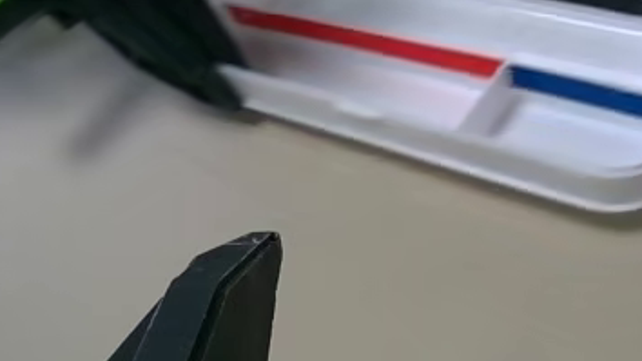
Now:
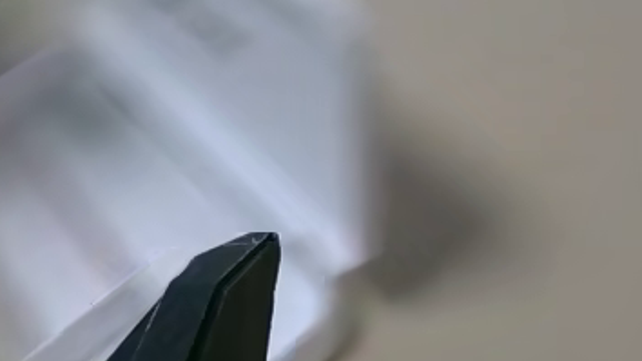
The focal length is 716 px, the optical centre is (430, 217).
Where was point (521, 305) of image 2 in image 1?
out of view
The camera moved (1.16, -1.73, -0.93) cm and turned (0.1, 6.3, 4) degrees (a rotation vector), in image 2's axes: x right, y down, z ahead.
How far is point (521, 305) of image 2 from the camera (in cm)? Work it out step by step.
In image 1: out of view, so can't triangulate
Depth ≈ 21.3 cm
